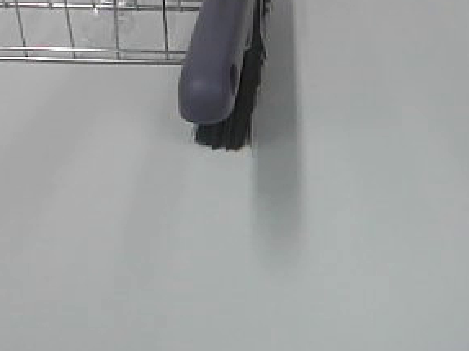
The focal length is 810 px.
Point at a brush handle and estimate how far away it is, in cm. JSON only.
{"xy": [211, 71], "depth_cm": 41.6}
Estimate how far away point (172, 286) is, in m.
0.47
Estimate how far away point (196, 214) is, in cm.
51.5
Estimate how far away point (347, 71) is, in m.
0.64
